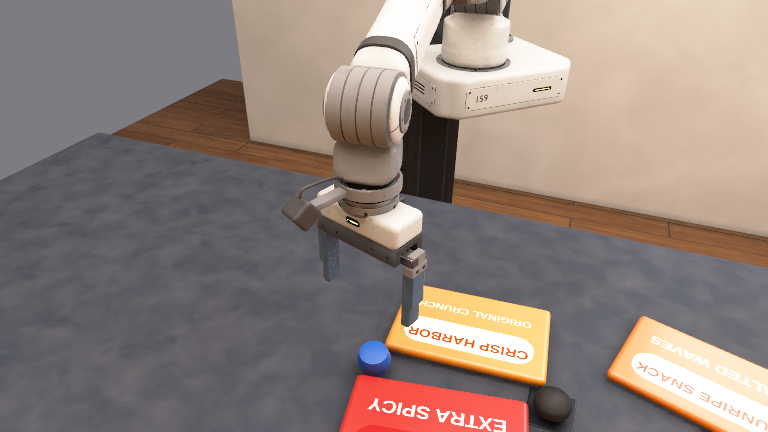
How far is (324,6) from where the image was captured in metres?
2.535

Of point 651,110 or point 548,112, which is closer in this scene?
point 651,110

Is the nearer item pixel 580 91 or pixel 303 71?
pixel 580 91

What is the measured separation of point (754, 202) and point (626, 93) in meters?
0.714

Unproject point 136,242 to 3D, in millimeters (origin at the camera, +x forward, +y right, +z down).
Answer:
(929, -425, 45)

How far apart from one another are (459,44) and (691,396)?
78.9cm

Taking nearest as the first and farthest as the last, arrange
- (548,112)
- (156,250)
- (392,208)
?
(392,208) < (156,250) < (548,112)

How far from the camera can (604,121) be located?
7.654 feet

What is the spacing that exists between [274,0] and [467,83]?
6.003 ft

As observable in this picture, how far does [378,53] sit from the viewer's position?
0.513m

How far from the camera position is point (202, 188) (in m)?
1.087

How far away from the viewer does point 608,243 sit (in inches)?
37.02

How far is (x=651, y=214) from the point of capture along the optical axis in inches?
97.02

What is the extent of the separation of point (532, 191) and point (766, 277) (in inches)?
69.85

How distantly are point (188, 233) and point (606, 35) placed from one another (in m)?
1.884

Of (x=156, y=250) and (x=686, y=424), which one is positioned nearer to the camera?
(x=686, y=424)

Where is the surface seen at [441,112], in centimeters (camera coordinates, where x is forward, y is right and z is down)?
(115.1, 12.2, -22.0)

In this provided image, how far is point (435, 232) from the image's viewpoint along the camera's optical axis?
0.964 metres

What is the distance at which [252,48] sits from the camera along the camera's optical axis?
109.97 inches

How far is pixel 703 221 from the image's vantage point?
7.855ft

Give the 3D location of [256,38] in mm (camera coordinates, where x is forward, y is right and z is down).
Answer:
(2755, -649, -904)

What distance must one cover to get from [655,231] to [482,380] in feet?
6.554

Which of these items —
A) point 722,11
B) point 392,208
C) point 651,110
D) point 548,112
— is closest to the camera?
point 392,208
